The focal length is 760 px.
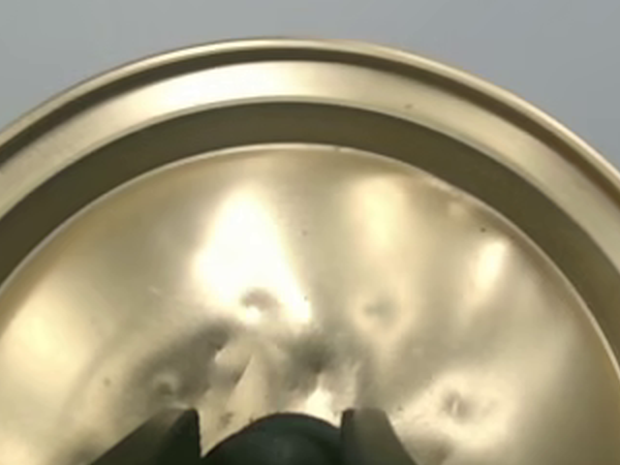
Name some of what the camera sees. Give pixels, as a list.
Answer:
- lid [516,278]

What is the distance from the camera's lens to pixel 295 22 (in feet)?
0.83

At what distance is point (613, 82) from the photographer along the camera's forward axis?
0.769 feet

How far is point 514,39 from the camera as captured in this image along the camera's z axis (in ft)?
0.79

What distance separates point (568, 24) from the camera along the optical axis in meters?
0.24

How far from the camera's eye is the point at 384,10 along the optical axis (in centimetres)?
24.9

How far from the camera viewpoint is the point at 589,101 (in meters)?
0.24

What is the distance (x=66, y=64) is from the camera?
0.847 feet

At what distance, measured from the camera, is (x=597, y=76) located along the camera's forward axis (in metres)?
0.23
